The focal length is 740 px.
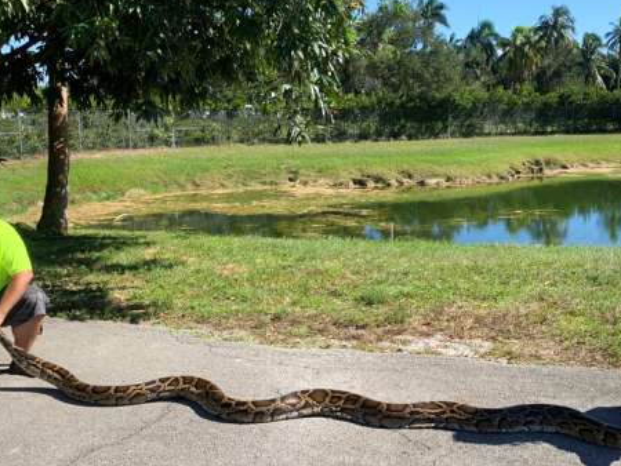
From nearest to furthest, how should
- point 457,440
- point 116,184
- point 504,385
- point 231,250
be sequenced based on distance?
point 457,440
point 504,385
point 231,250
point 116,184

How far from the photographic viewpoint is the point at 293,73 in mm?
8911

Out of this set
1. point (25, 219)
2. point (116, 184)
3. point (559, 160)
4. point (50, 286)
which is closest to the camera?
point (50, 286)

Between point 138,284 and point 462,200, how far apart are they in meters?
20.6

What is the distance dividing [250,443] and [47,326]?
168 inches

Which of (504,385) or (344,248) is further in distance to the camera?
(344,248)

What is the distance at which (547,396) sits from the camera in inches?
229

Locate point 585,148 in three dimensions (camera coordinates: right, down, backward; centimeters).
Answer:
(1725, -532, -4587)

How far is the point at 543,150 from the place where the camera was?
1726 inches

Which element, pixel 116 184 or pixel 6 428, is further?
pixel 116 184

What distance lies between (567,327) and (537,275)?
2590mm

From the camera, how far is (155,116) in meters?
12.8

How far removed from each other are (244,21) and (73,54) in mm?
4839

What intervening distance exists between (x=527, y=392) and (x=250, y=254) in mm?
7687

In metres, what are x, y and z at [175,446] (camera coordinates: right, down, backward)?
(-0.92, 1.46, -5.16)

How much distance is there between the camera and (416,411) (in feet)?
17.7

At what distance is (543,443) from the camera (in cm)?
499

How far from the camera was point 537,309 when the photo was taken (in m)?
8.51

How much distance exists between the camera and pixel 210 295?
9.91 m

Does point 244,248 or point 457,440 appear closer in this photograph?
point 457,440

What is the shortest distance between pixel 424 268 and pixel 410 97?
50.2m

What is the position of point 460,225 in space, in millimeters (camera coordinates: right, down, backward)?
(4685, -238, -23094)

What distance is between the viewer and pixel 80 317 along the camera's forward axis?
9002mm
